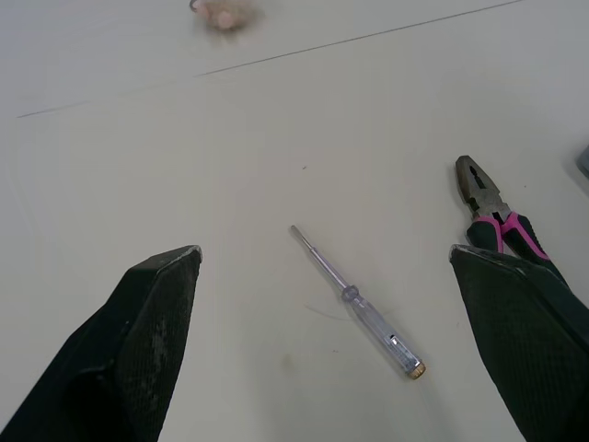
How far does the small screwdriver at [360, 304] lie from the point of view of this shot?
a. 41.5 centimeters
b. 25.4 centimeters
b.
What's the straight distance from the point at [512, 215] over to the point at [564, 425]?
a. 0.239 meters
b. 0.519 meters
a.
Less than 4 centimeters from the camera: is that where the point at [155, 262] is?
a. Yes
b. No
b.
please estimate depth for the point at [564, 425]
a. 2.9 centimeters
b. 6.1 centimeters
b.
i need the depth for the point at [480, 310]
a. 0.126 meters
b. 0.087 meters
b.
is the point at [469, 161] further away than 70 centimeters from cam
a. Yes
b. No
b.
